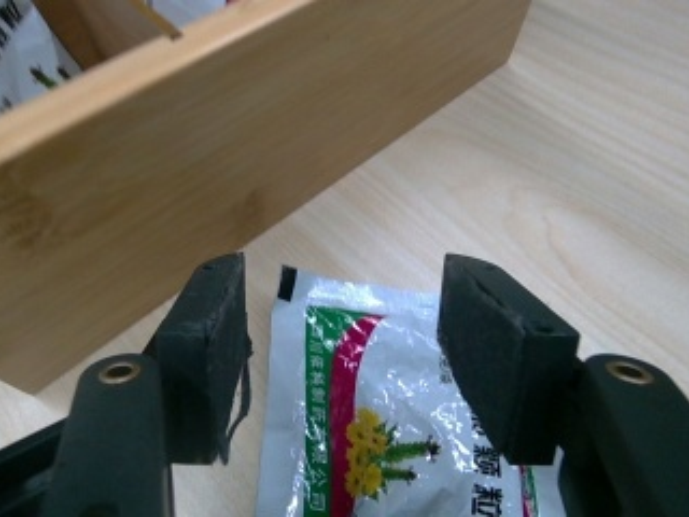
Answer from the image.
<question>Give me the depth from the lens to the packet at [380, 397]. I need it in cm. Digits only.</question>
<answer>12.5</answer>
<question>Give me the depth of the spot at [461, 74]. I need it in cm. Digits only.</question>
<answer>19.4</answer>
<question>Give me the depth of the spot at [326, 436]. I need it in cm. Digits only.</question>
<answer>11.9</answer>
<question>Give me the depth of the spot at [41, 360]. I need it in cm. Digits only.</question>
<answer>12.1</answer>
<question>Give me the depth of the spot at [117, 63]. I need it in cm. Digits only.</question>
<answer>9.5</answer>
